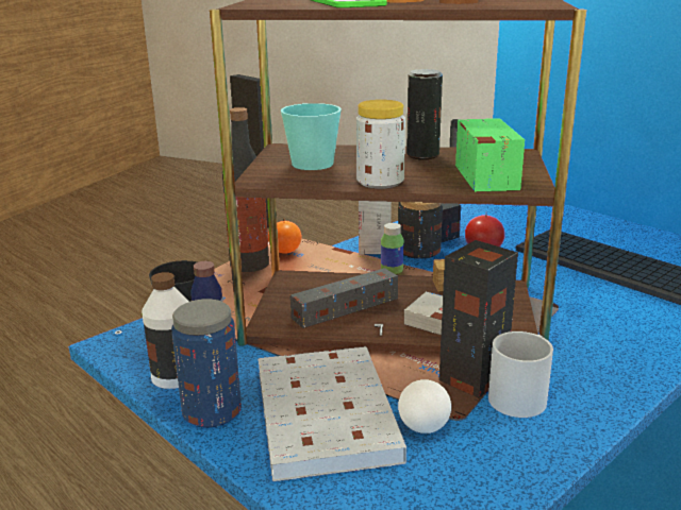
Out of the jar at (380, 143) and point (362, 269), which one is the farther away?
It would be point (362, 269).
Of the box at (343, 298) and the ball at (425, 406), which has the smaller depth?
I'd say the ball.
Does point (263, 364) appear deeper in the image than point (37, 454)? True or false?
False.
